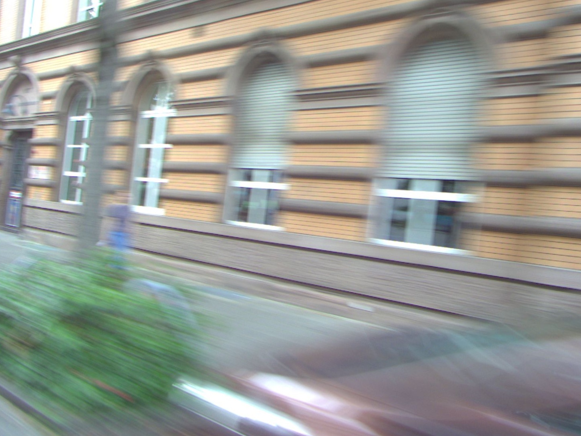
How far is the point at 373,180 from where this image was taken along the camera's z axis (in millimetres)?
6266

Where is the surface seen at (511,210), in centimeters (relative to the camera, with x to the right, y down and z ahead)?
(294, -9, 525)

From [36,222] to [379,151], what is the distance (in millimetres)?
10231

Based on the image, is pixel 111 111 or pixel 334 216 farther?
pixel 334 216

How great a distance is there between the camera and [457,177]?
5947 millimetres

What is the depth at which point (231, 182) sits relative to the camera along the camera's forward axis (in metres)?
8.19

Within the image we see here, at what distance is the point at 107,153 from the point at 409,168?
4.40 m

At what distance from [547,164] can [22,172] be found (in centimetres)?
1470

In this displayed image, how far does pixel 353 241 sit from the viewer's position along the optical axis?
20.8ft

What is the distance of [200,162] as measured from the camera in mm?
8310

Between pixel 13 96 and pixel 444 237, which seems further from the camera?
pixel 13 96

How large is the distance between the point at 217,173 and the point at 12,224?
9.61 m

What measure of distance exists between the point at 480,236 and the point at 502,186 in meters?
0.70

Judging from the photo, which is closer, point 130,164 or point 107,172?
point 107,172

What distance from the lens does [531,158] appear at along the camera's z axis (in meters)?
5.20

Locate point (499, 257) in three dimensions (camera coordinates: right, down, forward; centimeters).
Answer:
(280, 51, 526)

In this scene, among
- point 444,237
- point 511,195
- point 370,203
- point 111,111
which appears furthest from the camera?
point 444,237

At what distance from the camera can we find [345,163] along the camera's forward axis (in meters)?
6.54

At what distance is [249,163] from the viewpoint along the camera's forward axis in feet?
26.4

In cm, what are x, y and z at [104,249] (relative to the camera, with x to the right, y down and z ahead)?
(-197, 32, 416)

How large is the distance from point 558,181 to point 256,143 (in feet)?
17.0

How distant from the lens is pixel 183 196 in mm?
8350

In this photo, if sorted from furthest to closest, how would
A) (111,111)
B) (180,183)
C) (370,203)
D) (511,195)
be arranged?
(180,183) → (370,203) → (511,195) → (111,111)
